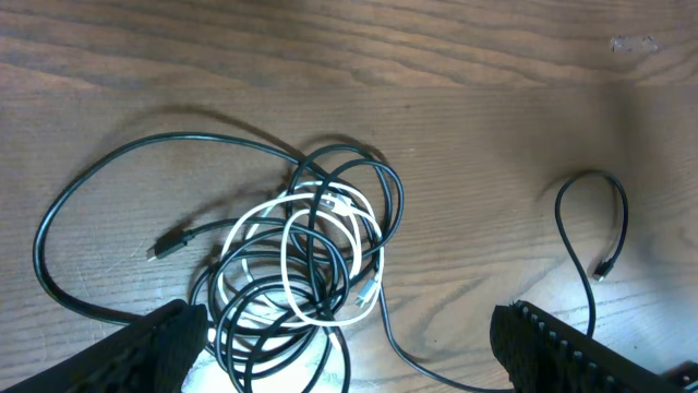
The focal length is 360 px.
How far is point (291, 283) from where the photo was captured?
267mm

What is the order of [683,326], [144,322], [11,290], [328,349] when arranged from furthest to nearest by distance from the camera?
[683,326]
[328,349]
[11,290]
[144,322]

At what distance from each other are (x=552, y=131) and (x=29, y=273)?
44.0 cm

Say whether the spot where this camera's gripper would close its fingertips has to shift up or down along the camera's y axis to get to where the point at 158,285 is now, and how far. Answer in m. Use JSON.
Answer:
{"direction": "down", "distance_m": 0.025}

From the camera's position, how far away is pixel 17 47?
0.199 metres

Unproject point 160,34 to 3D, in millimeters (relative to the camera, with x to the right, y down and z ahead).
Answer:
(-122, -104, 224)

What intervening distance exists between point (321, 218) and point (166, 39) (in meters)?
0.159

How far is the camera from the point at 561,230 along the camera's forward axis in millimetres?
364

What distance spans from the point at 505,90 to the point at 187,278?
31.6cm

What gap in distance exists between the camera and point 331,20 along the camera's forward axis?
265 millimetres

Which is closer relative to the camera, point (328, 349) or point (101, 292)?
point (101, 292)

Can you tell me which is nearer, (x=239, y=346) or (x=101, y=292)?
(x=101, y=292)

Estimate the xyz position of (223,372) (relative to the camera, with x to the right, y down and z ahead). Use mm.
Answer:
(-93, 128, 256)

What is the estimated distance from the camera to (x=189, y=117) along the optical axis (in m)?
0.235

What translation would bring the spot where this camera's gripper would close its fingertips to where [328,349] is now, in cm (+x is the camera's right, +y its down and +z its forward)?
(-1.6, 8.4, 17.7)

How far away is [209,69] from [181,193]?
86mm

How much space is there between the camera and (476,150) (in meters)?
0.325

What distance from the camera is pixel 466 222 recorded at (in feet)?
1.075

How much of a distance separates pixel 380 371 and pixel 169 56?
0.958 ft

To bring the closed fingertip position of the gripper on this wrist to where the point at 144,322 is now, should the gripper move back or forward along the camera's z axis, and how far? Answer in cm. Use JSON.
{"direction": "back", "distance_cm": 1.8}

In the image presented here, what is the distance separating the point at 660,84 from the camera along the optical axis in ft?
1.382

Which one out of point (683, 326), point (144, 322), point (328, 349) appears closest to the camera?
point (144, 322)

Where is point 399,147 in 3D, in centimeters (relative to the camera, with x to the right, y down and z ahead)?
(4.0, -4.1, 29.6)

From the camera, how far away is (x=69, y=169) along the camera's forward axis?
21.2 cm

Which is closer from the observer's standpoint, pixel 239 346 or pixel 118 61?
pixel 118 61

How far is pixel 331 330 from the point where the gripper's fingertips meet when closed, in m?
0.169

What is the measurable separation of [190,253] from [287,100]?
5.00 inches
